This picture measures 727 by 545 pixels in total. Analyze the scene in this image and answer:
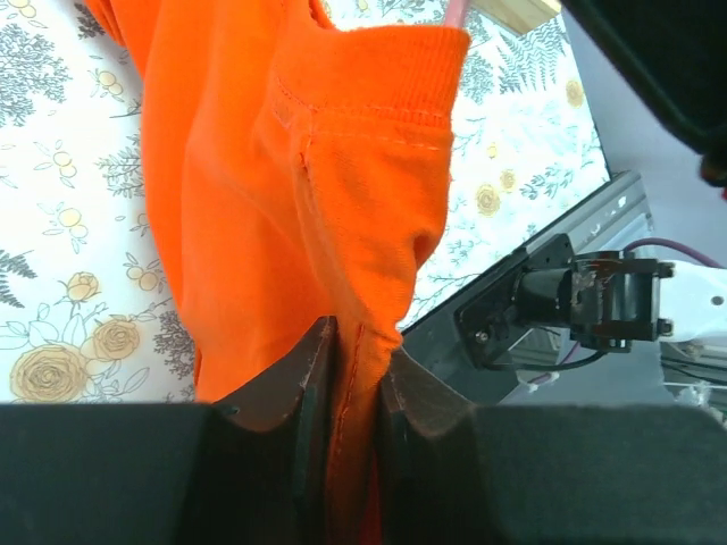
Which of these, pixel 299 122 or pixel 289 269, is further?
pixel 289 269

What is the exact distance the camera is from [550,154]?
526mm

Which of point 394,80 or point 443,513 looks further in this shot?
point 394,80

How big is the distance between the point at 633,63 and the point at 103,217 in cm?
30.0

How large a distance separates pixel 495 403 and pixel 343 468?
16.20 inches

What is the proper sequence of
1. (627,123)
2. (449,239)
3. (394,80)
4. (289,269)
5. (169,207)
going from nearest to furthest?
1. (394,80)
2. (289,269)
3. (169,207)
4. (449,239)
5. (627,123)

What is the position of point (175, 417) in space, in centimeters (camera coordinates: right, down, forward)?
(-1.4, 1.1, 3.4)

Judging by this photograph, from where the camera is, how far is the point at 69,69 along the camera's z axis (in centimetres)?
27.8

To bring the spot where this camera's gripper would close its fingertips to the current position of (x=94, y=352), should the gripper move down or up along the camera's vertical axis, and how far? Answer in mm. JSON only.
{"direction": "down", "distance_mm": 31}

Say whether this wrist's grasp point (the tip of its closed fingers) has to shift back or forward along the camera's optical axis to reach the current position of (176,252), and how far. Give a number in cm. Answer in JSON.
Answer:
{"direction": "forward", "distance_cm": 11.3}

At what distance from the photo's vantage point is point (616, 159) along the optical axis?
2.039ft

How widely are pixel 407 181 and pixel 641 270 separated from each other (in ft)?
1.115

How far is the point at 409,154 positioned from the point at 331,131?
18 mm

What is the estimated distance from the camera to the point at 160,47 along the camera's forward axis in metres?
0.223

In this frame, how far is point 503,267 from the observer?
1.579ft

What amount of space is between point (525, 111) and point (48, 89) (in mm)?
454

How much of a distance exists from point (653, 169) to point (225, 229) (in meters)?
0.636

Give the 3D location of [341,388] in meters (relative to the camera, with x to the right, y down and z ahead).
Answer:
(-0.003, 0.027, 0.107)

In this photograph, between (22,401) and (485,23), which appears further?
(485,23)

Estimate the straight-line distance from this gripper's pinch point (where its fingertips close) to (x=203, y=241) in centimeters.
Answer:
8.4

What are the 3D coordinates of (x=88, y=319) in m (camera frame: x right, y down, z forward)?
(-0.170, 0.027, 0.282)

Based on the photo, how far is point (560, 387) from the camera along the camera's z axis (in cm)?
53.2

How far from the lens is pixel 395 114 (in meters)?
0.094

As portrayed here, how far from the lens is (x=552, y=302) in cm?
43.6

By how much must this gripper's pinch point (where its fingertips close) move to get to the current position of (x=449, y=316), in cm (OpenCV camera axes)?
(9.5, 2.1, 29.2)

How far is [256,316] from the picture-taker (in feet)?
0.551

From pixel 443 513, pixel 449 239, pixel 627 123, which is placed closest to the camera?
pixel 443 513
